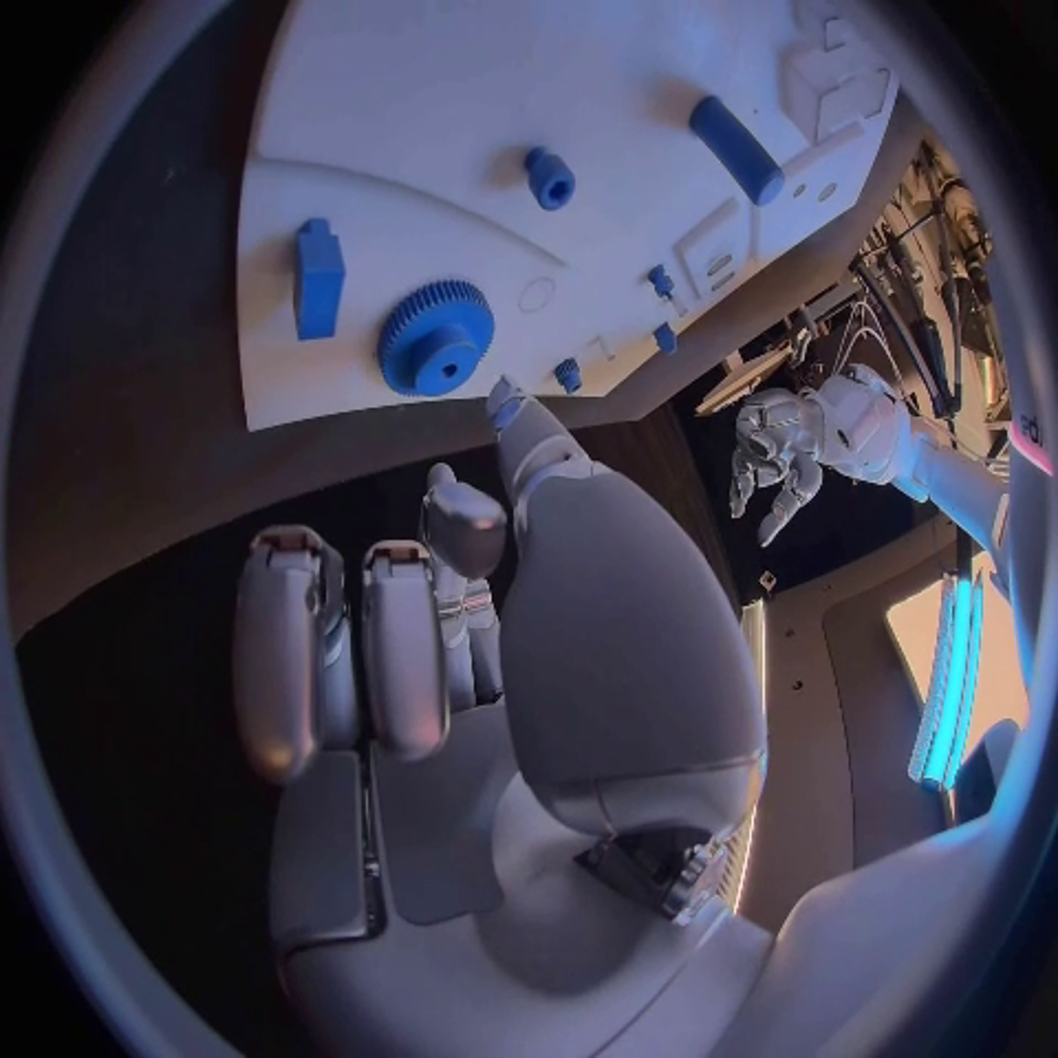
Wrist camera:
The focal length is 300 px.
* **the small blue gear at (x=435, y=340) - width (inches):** 2.3
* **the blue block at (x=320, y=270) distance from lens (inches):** 2.3
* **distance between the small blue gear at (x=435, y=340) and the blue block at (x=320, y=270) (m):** 0.067
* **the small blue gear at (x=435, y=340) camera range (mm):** 122
